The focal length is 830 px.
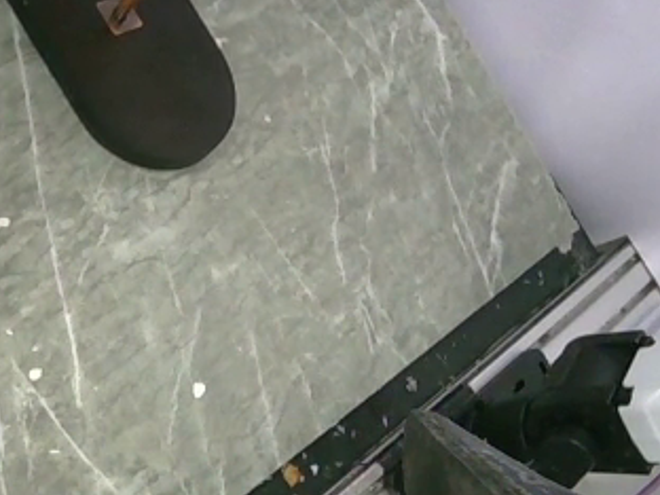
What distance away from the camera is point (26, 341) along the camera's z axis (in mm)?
462

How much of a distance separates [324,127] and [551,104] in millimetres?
263

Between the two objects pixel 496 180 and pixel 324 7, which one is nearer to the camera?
pixel 324 7

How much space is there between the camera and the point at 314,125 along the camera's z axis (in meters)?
0.65

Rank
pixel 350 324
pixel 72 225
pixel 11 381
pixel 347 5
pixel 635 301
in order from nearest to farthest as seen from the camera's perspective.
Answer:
pixel 11 381
pixel 72 225
pixel 350 324
pixel 347 5
pixel 635 301

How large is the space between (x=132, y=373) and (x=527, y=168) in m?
0.44

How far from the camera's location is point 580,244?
80.6 cm

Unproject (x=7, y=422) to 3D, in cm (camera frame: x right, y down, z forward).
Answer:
(-18.1, 9.8, 44.0)

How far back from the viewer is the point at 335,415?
1.881 feet

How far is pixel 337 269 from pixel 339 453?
0.438ft

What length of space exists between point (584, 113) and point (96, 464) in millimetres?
550

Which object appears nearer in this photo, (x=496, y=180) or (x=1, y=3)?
(x=1, y=3)

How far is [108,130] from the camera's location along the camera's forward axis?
0.53 m

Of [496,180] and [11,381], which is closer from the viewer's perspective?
[11,381]

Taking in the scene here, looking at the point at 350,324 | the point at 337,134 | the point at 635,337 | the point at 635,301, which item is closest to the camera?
the point at 635,337

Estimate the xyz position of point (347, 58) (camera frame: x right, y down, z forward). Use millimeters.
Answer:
(12, -152, 697)

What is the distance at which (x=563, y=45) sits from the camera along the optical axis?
0.78m

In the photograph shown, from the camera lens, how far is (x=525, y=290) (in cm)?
73.5

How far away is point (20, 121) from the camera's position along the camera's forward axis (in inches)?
19.95

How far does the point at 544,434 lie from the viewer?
0.55m

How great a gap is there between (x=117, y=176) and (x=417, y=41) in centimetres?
33.2

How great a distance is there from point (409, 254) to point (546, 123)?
235mm

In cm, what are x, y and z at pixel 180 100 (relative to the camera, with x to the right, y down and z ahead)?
(-10.2, -9.9, 56.4)
